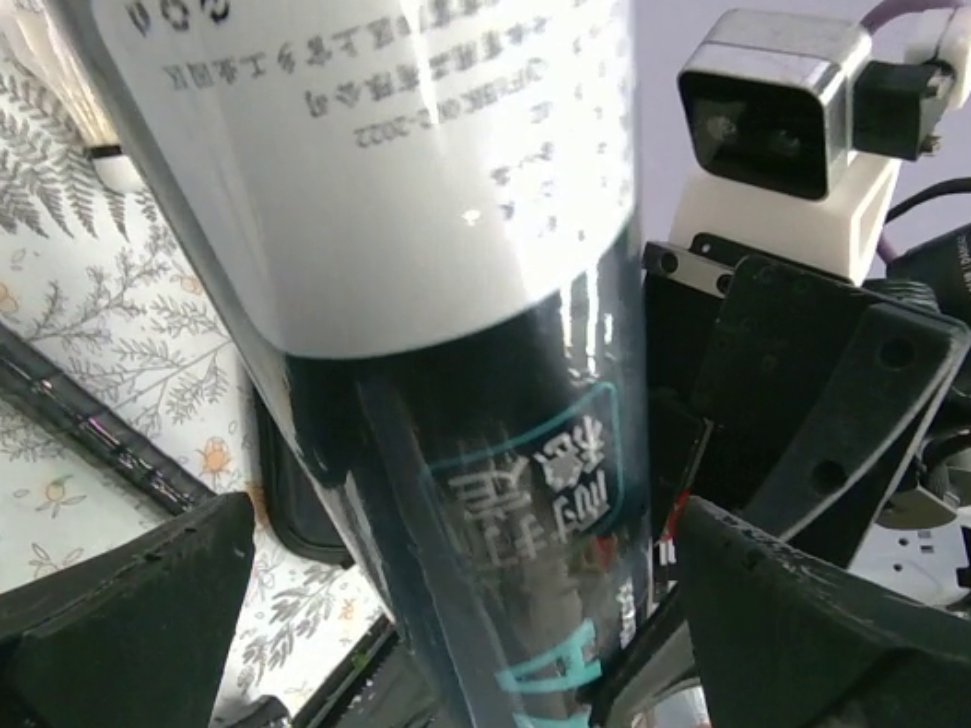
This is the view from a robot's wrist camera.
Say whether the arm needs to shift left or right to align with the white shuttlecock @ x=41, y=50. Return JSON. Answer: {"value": "left"}
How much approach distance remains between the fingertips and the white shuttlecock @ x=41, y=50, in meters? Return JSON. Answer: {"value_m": 0.290}
